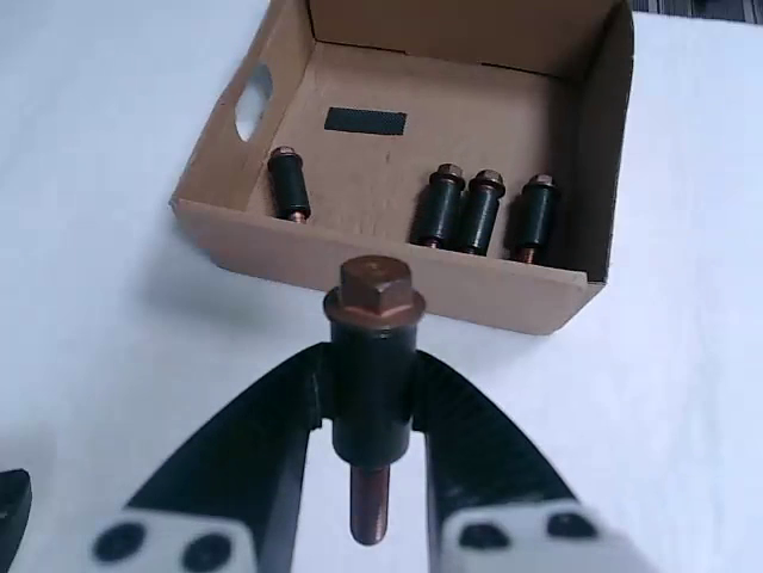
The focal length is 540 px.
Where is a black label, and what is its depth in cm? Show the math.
Location: (365, 122)
Endpoints: (326, 118), (404, 125)
Span in the image = √((404 - 326)² + (125 - 118)²) = 78 px
Real span ≈ 4.9 cm
Depth = focal length · real span / span in the image = 540 · 4.9 / 78 = 33.9 cm
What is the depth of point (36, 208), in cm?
32.0
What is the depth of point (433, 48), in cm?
34.3
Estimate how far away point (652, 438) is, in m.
0.248
